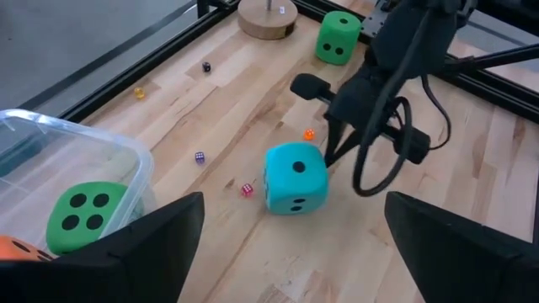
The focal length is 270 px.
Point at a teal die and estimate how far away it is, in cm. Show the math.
Pixel: (296, 178)
Edges: (296, 142), (296, 214)
Size in pixels = 214 - 142 = 72 px
Actual size ≈ 10.3 cm
Distance = focal length · actual size / size in pixels = 270 · 10.3 / 72 = 38.6 cm
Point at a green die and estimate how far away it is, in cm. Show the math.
Pixel: (341, 24)
Edges: (319, 32), (356, 43)
Size in pixels = √((356 - 319)² + (43 - 32)²) = 39 px
Actual size ≈ 7.9 cm
Distance = focal length · actual size / size in pixels = 270 · 7.9 / 39 = 54.7 cm
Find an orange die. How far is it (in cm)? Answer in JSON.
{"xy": [15, 249], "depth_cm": 21.5}
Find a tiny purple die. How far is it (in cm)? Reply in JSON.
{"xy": [199, 155], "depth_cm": 43.6}
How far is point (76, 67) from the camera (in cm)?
172.7
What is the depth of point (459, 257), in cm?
7.0
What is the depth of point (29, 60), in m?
1.719
